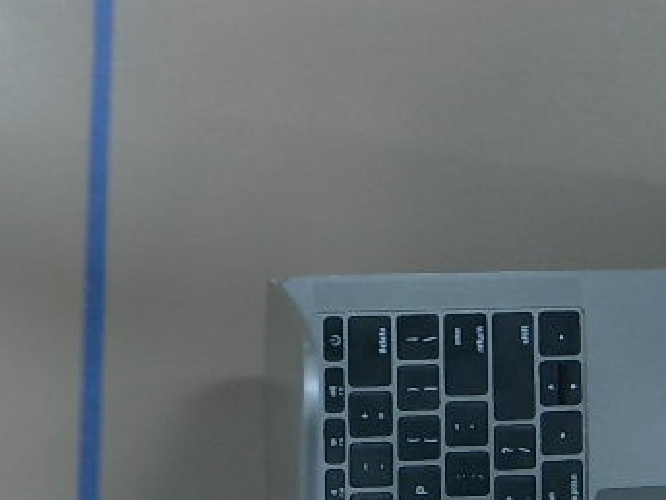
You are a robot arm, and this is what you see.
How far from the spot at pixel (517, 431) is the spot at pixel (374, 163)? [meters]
Roughly 0.14m in a straight line.
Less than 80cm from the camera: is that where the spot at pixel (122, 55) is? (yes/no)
Yes
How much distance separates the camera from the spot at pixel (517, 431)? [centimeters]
I'd say 34cm.
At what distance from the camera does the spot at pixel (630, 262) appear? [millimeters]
Roughly 418mm.
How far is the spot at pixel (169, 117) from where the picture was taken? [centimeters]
The camera is 42cm from the spot at pixel (169, 117).
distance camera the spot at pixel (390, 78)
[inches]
Close to 17in.
